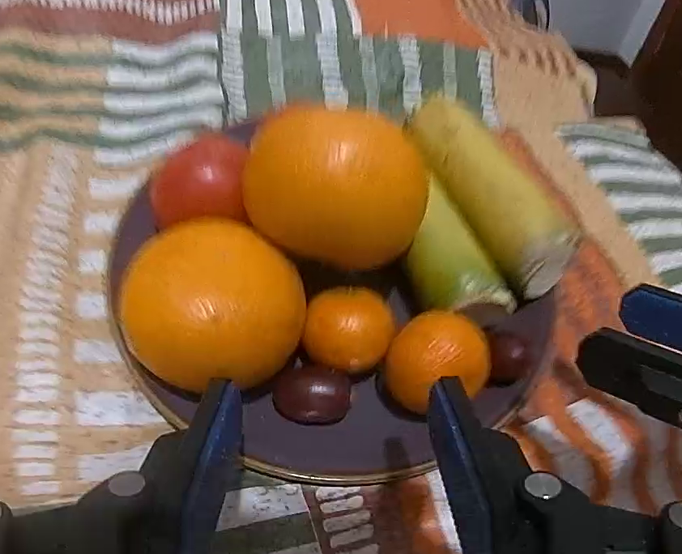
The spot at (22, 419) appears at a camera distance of 148 mm.
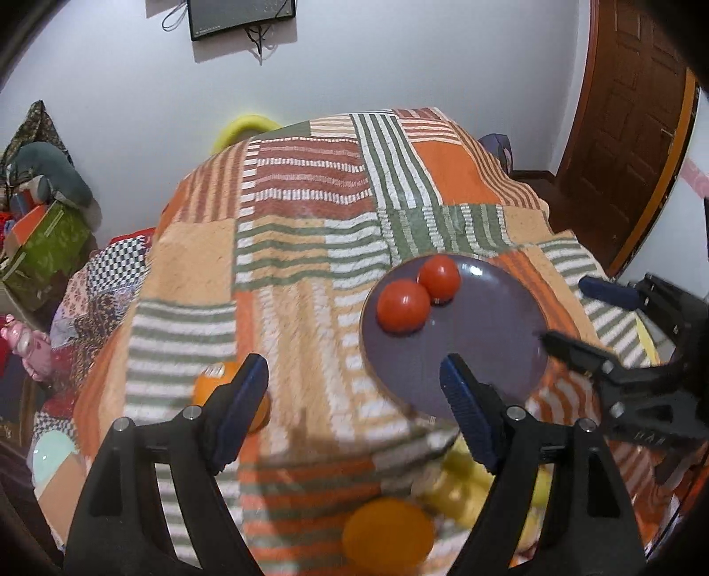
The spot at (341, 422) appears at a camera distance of 201 mm.
